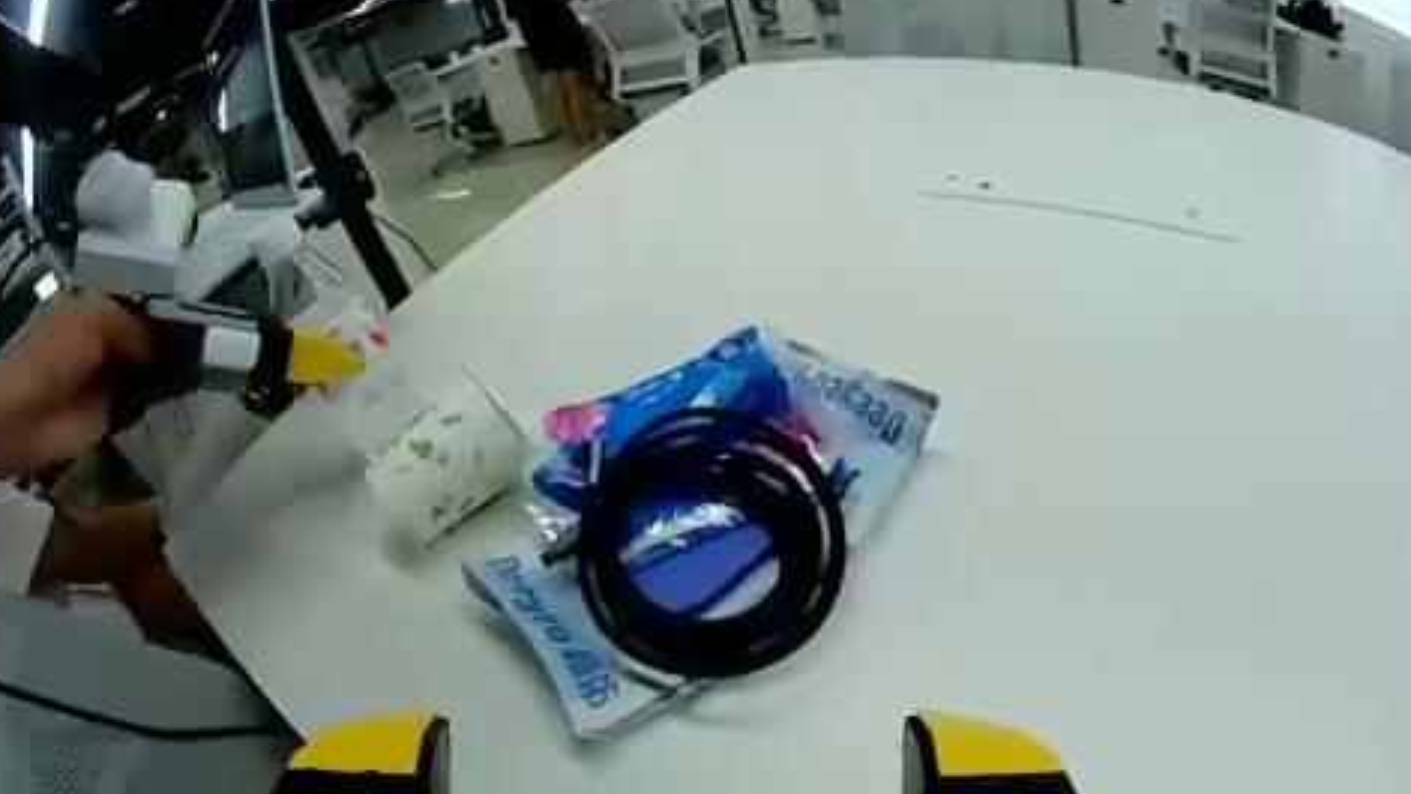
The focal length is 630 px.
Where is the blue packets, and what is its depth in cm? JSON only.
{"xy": [735, 394], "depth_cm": 28.8}
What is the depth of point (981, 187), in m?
0.472
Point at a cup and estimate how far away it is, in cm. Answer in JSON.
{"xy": [438, 462], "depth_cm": 30.4}
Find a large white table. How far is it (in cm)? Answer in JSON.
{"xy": [1169, 340], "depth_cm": 28.7}
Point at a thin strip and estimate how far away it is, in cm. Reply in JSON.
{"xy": [1079, 211], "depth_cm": 41.2}
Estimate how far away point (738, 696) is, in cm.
22.7
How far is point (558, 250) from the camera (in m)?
0.577
